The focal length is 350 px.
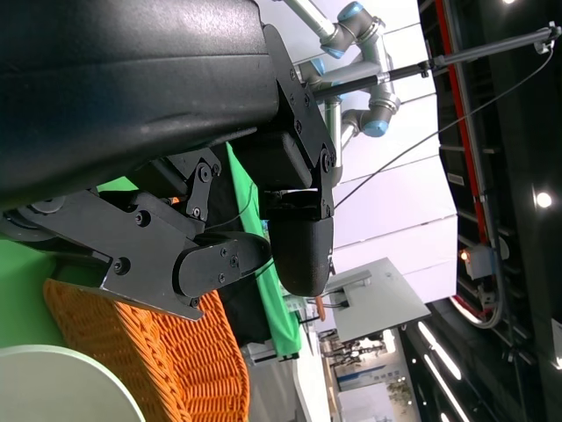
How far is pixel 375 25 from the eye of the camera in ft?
5.087

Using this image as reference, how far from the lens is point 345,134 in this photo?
171.8 cm

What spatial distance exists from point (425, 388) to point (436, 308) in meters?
1.108

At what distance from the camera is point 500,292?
406.4 cm

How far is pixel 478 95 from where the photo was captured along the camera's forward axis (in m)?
3.161

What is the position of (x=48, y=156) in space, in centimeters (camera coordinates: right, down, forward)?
(-4.2, -1.0, 6.0)

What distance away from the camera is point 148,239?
0.108m

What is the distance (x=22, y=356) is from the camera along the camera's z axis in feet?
0.523

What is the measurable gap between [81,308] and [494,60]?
3.374m

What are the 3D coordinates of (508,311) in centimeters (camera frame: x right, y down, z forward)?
(267.4, 119.9, 408.8)

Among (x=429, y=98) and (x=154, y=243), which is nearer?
(x=154, y=243)

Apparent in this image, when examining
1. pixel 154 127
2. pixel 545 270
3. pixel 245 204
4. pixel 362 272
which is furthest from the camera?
pixel 545 270

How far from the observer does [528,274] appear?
3.444 m

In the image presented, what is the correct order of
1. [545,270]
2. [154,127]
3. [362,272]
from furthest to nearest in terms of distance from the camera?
1. [545,270]
2. [362,272]
3. [154,127]

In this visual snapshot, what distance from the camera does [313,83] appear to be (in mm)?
1473

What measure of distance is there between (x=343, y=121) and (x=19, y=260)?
161.5 centimetres

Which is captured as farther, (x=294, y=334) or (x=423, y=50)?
(x=423, y=50)

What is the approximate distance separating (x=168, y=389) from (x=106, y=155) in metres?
0.262

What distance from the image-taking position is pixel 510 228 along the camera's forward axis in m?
3.712

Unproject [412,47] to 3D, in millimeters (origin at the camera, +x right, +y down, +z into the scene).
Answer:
(641, -839, 1738)

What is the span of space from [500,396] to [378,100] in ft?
14.888

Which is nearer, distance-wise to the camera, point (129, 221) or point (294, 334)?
point (129, 221)

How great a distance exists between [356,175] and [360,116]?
0.413 meters
